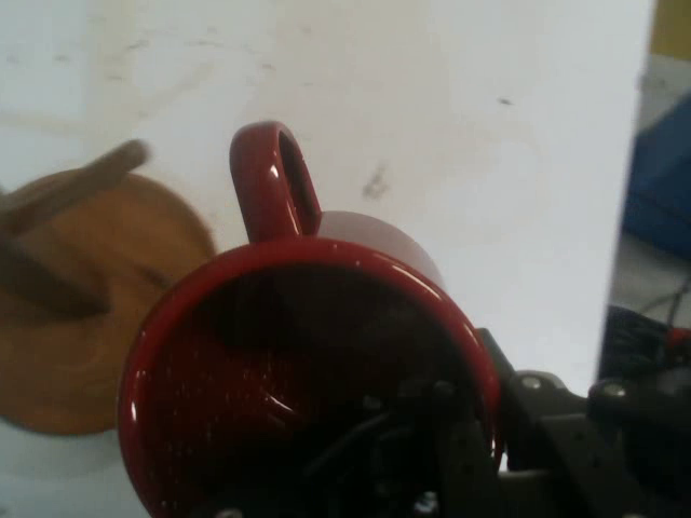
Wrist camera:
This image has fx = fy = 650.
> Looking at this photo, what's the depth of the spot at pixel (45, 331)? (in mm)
About 364mm.
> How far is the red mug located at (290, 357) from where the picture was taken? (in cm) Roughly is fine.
Around 21cm.
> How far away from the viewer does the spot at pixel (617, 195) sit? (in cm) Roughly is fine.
42cm.
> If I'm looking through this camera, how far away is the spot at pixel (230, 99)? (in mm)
I'd estimate 423mm.
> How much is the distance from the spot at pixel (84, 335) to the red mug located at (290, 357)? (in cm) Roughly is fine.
Somewhere around 20cm.
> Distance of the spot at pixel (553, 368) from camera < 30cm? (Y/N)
N
